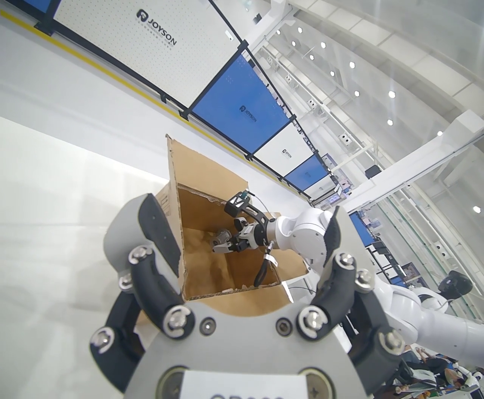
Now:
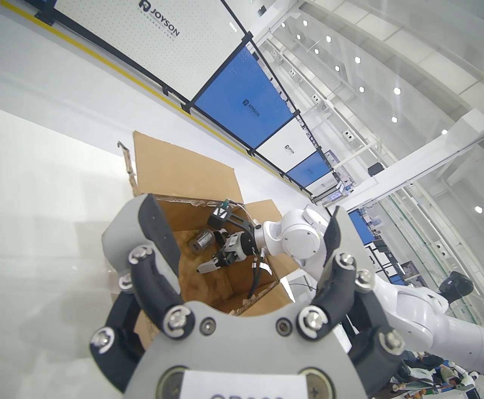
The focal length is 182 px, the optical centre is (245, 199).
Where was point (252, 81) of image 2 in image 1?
[249, 88]
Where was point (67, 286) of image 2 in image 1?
[68, 287]
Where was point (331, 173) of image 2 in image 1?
[329, 176]
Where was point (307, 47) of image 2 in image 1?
[302, 54]
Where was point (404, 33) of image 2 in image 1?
[396, 38]
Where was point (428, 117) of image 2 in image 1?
[424, 119]
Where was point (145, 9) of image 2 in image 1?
[142, 19]
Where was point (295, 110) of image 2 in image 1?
[291, 115]
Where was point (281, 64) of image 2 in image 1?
[277, 71]
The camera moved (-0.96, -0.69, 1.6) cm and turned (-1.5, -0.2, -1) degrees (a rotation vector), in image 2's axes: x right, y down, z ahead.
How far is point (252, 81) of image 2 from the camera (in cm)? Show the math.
In image 1: (249, 88)
Lens distortion: small
With the camera's turn undone = (249, 88) rotated by (1.5, 0.2, 1) degrees = (252, 81)
Disparity in x = 252 - 252 = 0 px, too small to triangulate
Estimated depth ~ 231.8 cm
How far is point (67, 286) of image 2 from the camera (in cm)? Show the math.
In image 1: (68, 287)
Lens distortion: too large to triangulate
Estimated depth ~ 27.0 cm
